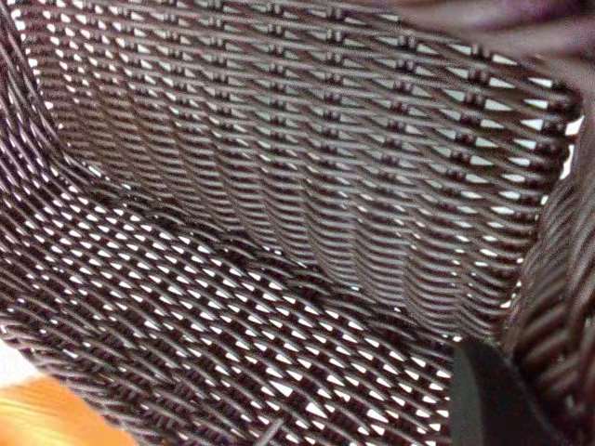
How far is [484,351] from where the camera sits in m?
0.116

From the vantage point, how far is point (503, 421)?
9.2 cm

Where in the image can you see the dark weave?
[279,204]

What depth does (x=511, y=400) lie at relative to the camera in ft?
0.321

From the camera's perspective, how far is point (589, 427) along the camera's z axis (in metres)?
0.106
